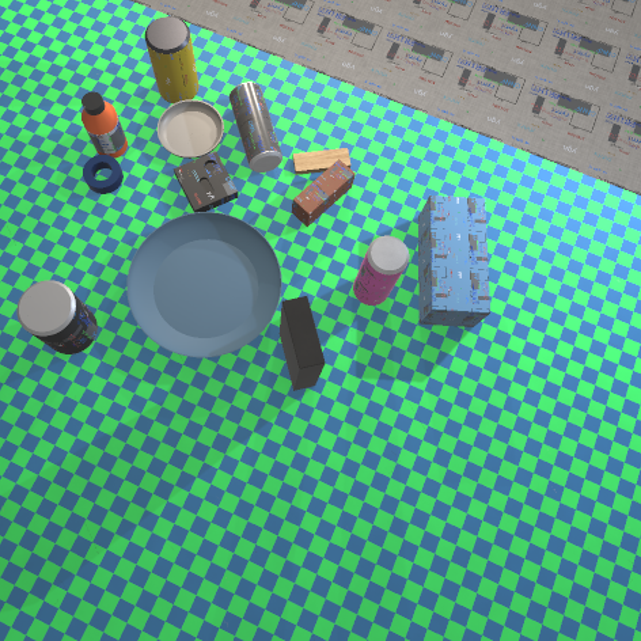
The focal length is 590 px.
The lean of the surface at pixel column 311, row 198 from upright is 89 deg.
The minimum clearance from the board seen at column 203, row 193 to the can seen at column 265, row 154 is 3 centimeters.
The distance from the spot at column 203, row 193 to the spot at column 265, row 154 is 11 centimeters.
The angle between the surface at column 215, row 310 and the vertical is 90 deg.
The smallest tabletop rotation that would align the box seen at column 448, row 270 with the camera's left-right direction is 88 deg.
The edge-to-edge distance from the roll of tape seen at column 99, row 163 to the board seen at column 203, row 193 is 8 centimeters.
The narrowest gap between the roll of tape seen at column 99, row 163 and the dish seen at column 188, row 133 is 7 centimeters.
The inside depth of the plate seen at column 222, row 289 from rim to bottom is 2 centimeters.
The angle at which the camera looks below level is 73 deg.
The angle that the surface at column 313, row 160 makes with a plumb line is 90 deg.
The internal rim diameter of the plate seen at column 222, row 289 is 22 centimeters.
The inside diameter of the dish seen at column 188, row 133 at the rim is 10 centimeters.
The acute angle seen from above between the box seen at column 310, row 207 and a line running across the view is 45 deg.
